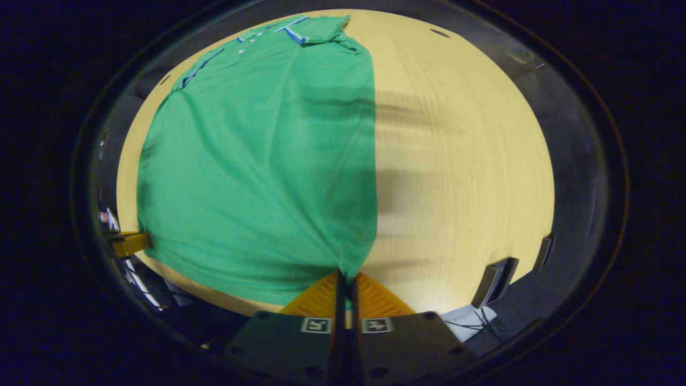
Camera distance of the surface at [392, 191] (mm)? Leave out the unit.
127
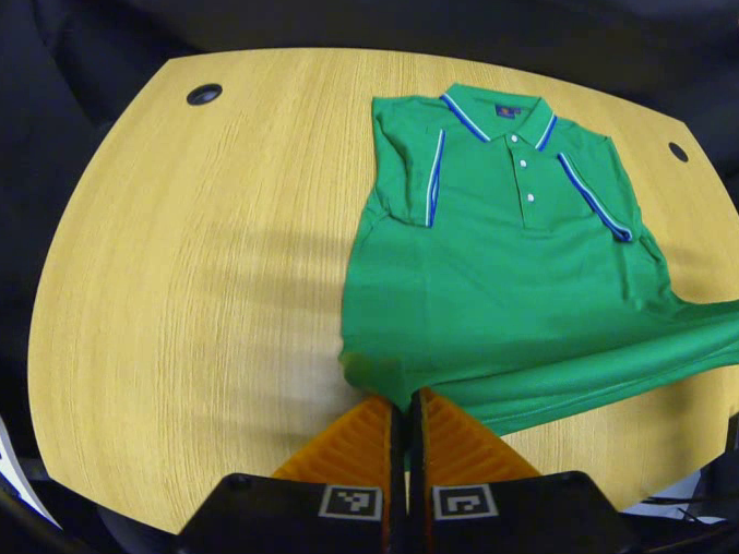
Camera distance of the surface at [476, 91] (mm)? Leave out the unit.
420
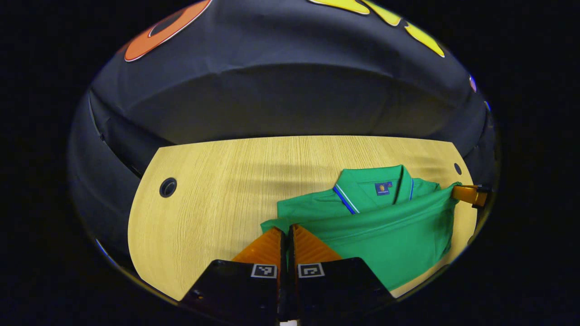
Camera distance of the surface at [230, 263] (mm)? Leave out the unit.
62
